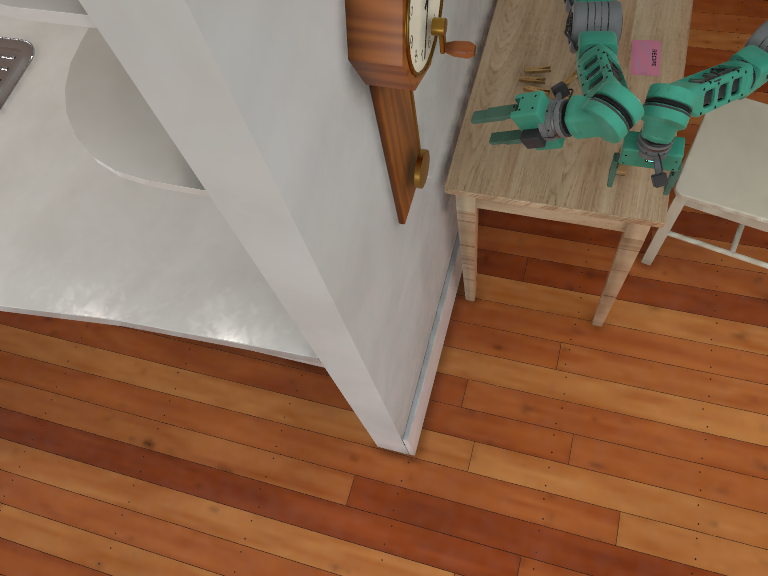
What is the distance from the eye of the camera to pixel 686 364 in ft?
7.16

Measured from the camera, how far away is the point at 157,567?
83.83 inches

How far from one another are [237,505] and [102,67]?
1.60m

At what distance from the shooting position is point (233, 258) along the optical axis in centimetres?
153.4

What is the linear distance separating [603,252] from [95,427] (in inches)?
77.05

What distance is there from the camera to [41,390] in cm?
246.3

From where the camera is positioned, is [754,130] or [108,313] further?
[754,130]

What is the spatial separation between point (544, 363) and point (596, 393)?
19.4 centimetres

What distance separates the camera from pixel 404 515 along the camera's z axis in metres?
2.10

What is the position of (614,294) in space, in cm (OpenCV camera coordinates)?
(71.6, 2.0, 203.2)

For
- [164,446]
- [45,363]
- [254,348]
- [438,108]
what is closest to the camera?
[254,348]

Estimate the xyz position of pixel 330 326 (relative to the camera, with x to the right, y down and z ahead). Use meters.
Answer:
(-0.097, 0.070, 1.185)

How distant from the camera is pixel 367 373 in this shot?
55.28 inches

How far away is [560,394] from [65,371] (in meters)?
1.83

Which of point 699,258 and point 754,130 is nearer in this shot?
point 754,130

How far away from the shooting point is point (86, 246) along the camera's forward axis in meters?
1.61

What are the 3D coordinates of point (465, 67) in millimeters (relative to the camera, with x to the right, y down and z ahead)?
(225, -610, 1808)

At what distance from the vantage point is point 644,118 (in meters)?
1.19

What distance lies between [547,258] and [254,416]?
120.7 centimetres

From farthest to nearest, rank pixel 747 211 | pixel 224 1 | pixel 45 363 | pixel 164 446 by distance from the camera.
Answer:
pixel 45 363 > pixel 164 446 > pixel 747 211 > pixel 224 1

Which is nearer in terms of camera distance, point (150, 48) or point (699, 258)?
point (150, 48)

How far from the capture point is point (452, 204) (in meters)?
2.05

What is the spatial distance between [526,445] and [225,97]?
1.77 metres
